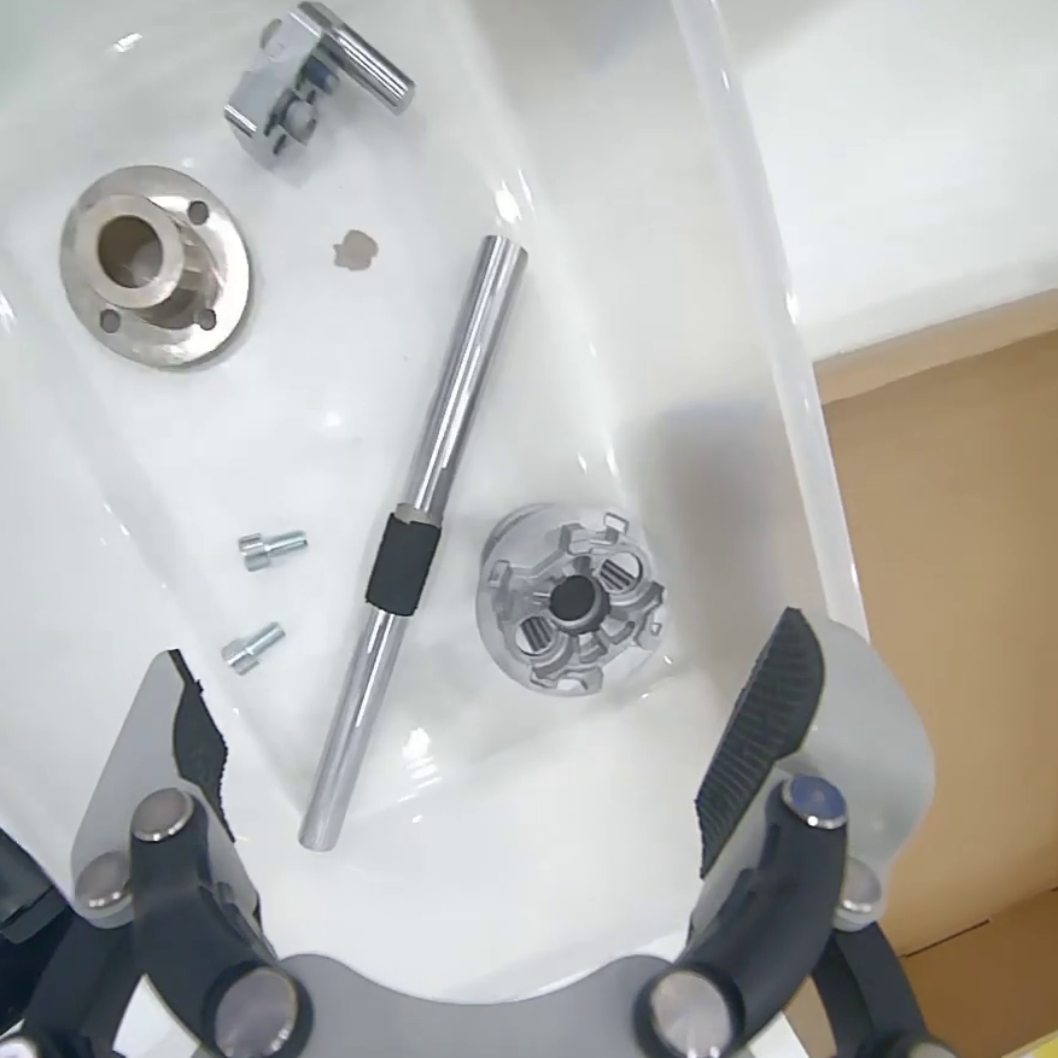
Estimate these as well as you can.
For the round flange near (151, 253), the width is 6.1 cm.
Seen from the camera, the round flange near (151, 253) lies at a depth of 16.7 cm.
